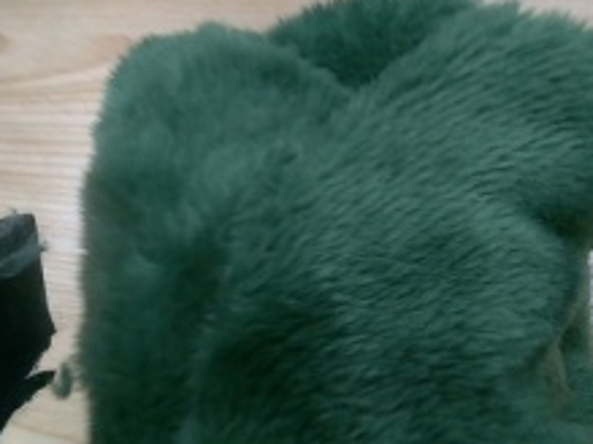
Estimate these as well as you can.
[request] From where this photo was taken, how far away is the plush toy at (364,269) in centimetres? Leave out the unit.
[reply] 7.3
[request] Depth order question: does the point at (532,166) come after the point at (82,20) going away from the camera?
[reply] Nope
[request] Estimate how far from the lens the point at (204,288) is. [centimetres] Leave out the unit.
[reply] 7.9
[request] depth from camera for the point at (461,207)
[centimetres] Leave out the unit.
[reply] 7.5
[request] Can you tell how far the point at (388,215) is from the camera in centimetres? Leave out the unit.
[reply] 7.5
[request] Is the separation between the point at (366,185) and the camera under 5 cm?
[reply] Nope
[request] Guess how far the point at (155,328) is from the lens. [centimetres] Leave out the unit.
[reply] 8.3
